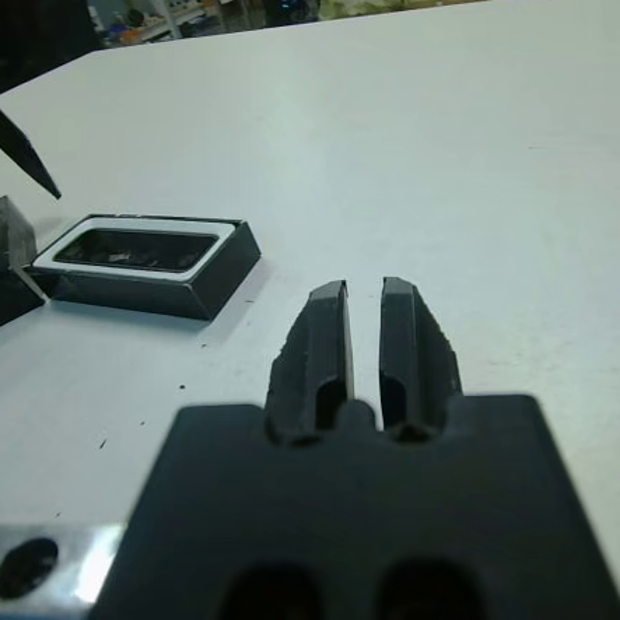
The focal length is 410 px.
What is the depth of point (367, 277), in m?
0.189
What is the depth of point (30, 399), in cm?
16.9
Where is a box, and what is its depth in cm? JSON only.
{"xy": [177, 266], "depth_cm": 18.3}
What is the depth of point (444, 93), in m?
0.335
